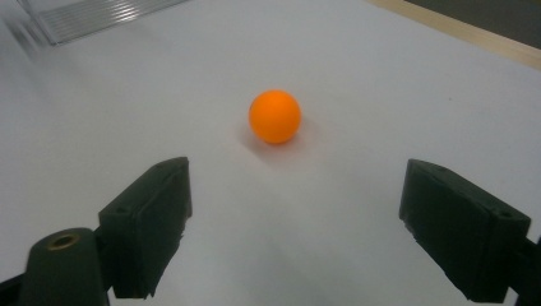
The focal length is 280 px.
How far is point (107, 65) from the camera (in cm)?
29.1
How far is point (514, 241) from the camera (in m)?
0.065
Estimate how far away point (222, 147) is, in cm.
22.5
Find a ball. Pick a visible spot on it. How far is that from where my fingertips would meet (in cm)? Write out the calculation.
Where the fingertips would meet: at (291, 169), depth ≈ 11.2 cm
Ball: at (274, 116), depth ≈ 20.1 cm
Forward = object depth − fingertip depth = 20.1 − 11.2 = 8.9 cm
Right of the fingertips ≈ -0.5 cm
Down from the fingertips ≈ -3.3 cm
Total distance = √(forward² + right² + down²) = √(8.9² + (-0.5)² + (-3.3)²) = 9.5 cm
